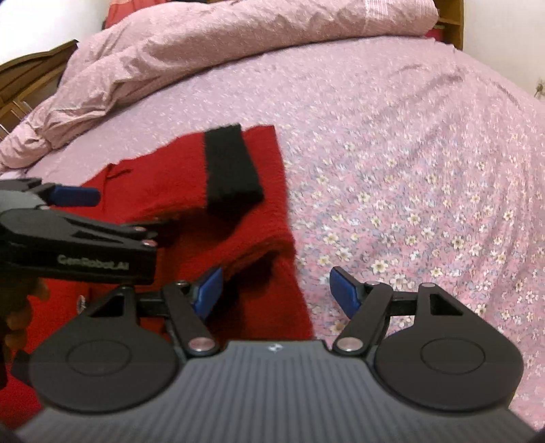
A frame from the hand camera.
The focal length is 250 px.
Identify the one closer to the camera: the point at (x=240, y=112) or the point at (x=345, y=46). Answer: the point at (x=240, y=112)
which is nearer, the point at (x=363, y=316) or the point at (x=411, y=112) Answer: the point at (x=363, y=316)
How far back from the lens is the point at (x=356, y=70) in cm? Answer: 42 cm
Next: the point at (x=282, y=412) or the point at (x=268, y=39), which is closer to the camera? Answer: the point at (x=282, y=412)
